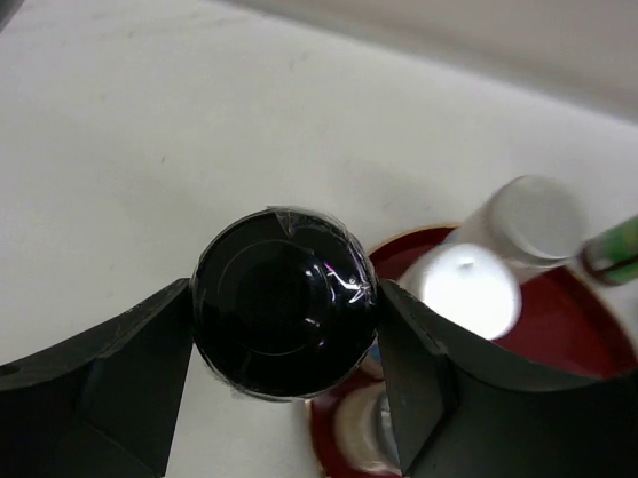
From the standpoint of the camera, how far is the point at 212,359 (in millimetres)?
125

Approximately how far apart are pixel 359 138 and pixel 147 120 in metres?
0.213

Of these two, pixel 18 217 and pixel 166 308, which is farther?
pixel 18 217

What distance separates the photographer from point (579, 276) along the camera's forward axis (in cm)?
42.0

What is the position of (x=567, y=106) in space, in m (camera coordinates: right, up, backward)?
(0.302, 0.161, -0.552)

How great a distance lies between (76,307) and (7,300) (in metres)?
0.052

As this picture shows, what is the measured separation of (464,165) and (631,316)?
21.8 centimetres

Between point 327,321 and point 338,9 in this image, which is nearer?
point 327,321

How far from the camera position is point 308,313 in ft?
0.409

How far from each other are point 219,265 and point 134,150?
330 millimetres

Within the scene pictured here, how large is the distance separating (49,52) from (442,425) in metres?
0.515

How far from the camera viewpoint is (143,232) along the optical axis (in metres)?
0.380

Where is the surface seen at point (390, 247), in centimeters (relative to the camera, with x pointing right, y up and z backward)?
(6.2, -0.8, -39.7)

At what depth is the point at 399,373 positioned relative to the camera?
116 millimetres

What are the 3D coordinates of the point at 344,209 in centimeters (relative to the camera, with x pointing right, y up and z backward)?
(2.4, 2.8, -42.9)

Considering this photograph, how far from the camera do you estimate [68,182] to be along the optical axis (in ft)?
1.264

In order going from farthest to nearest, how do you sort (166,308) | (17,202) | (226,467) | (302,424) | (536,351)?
(536,351) → (17,202) → (302,424) → (226,467) → (166,308)

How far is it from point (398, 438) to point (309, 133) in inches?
14.87

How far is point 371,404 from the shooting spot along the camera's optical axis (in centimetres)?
29.6

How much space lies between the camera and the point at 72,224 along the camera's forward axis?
37.1cm

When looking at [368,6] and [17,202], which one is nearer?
[17,202]

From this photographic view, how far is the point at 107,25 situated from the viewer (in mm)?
465

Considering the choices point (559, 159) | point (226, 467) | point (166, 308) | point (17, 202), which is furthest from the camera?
point (559, 159)
